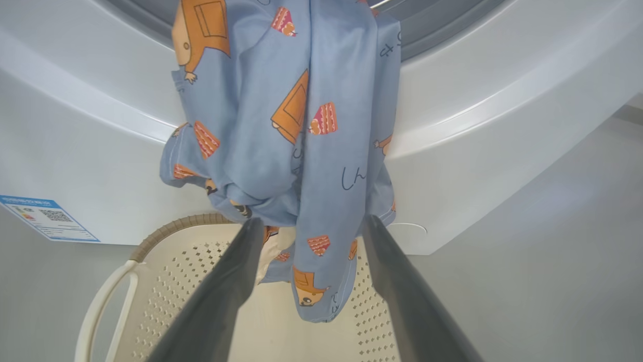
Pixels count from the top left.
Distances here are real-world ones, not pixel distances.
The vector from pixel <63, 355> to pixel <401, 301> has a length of 45.2 centimetres.
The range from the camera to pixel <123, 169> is 22.7 centimetres.
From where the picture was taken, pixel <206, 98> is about 14.6 centimetres away.
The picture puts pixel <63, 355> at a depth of 29.5 centimetres.
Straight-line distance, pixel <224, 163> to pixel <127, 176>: 14.7 centimetres.
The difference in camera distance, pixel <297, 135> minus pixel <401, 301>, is 9.1 centimetres.
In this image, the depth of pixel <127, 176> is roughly 23.4 centimetres.
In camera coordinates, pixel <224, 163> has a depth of 15.4 centimetres.
